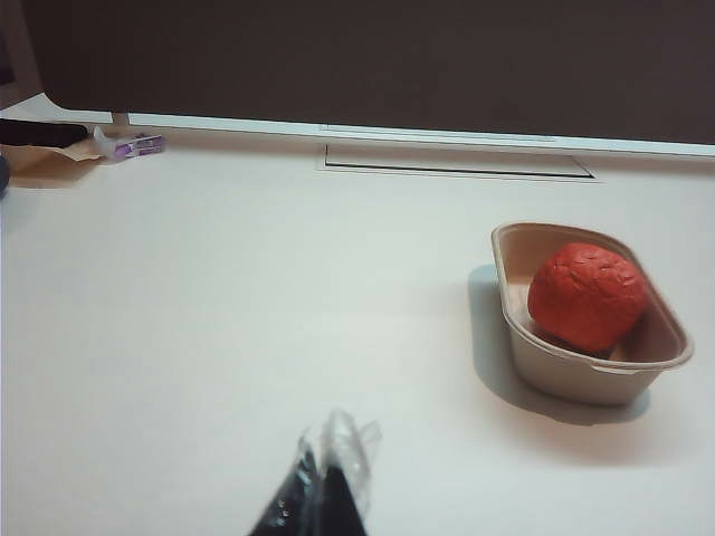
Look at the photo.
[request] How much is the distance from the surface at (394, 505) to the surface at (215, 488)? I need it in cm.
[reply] My estimate is 9.3 centimetres.
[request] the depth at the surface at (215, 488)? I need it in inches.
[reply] 10.3 inches or so.
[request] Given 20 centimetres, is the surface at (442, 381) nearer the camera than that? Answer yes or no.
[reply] No.
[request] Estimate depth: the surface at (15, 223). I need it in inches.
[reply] The surface at (15, 223) sits about 19.6 inches away.
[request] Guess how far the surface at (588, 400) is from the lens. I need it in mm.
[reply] 321 millimetres.
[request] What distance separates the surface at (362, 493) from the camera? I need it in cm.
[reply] I'd say 26.5 centimetres.
